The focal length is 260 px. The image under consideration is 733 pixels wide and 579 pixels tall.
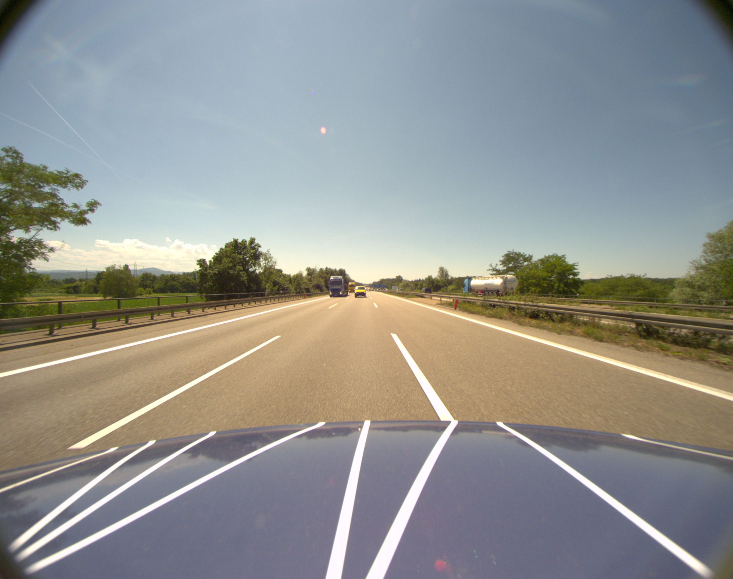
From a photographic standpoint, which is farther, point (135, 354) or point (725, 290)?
point (725, 290)

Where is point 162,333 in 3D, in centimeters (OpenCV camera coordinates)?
(-812, 162, 1016)

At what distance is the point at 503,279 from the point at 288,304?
29.3 m

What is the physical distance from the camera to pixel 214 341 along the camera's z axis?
8545 mm

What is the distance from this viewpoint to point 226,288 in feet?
127

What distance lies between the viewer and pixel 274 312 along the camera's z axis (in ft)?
59.7

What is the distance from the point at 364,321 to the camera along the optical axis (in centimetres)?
1295

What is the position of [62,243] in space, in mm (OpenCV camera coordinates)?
(-17504, -2774, 14754)

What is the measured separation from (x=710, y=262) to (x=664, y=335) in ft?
124

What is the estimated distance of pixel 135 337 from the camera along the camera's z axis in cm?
944

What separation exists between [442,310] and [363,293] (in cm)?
2668

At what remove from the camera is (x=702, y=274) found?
2909 centimetres

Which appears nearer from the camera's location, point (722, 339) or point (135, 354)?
point (722, 339)

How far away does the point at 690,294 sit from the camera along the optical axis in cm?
2996

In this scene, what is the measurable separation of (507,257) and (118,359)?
62.1m

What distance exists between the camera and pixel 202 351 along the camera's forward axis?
280 inches

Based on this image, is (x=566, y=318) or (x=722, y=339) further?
(x=566, y=318)

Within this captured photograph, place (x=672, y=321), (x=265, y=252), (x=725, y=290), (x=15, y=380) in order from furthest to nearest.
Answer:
1. (x=265, y=252)
2. (x=725, y=290)
3. (x=672, y=321)
4. (x=15, y=380)

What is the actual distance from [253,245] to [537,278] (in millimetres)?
49090

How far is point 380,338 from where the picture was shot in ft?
27.5

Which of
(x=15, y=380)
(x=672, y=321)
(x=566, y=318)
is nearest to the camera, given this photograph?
(x=15, y=380)

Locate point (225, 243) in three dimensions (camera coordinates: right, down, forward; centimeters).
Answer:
(-2316, -798, 4195)

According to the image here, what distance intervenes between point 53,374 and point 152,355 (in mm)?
1691
